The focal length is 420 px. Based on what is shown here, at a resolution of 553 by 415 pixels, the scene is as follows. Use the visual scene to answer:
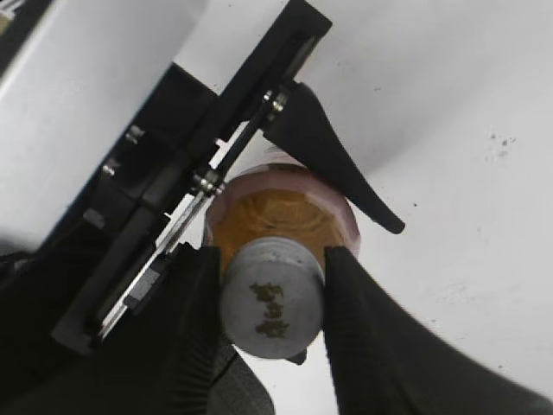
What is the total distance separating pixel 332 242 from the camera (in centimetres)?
14.3

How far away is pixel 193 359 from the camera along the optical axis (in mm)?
80

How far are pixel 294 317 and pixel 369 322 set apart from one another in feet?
0.098

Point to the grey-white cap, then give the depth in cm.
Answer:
[272,296], 10.5 cm

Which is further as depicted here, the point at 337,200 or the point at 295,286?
the point at 337,200

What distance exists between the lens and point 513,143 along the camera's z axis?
0.309 metres

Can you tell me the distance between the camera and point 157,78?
0.260ft

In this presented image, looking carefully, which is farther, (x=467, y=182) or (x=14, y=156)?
(x=467, y=182)

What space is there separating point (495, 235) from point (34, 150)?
322mm

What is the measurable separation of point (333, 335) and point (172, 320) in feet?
0.130

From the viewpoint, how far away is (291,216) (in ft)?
0.462

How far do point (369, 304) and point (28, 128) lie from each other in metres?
0.071

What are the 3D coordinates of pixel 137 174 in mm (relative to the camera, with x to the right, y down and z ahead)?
(-41, -5, 122)

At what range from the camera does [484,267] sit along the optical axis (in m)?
0.323

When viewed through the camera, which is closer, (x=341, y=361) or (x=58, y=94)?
(x=58, y=94)

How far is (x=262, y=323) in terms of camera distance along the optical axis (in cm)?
10.6

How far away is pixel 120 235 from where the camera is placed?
140 millimetres

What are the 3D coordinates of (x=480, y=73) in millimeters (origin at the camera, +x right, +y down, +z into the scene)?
(143, -84, 302)
